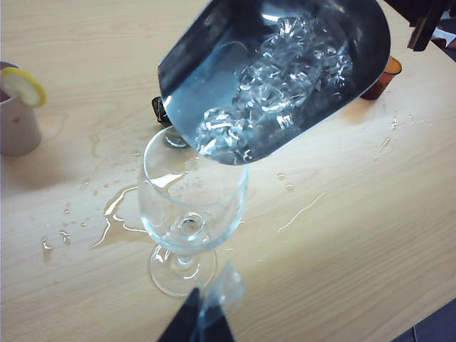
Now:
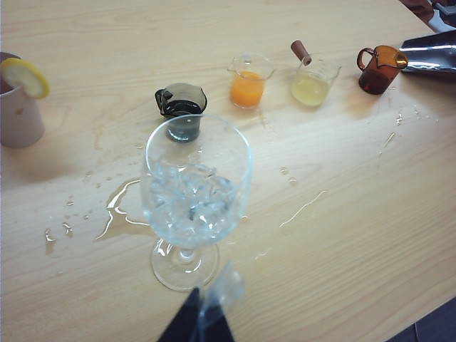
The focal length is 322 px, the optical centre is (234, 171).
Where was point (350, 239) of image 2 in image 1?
[347, 243]
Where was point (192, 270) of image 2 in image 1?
[190, 276]
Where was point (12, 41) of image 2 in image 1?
[9, 50]
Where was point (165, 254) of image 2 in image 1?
[163, 260]
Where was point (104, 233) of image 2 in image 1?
[102, 240]
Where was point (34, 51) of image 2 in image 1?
[31, 60]
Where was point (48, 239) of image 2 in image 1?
[46, 246]
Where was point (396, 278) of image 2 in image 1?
[393, 282]
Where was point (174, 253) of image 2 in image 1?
[172, 259]
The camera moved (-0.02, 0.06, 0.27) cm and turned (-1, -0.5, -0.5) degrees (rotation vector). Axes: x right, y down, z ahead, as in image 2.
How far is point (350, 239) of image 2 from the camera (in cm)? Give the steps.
In image 1: (347, 243)
Lens distortion: small
With the camera's turn undone = (347, 243) rotated by (1, 0.5, 0.5) degrees = (349, 238)
Disparity in x = 349 - 350 = -1 px, too small to triangulate
Depth by eye ≈ 41.0 cm
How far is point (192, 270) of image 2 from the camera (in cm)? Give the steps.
In image 1: (190, 276)
Lens distortion: small
With the camera's turn undone = (190, 276) rotated by (1, 0.5, 0.5) degrees = (192, 269)
Disparity in y = 269 - 270 = -1 px, too small to triangulate
Depth by eye ≈ 35.7 cm
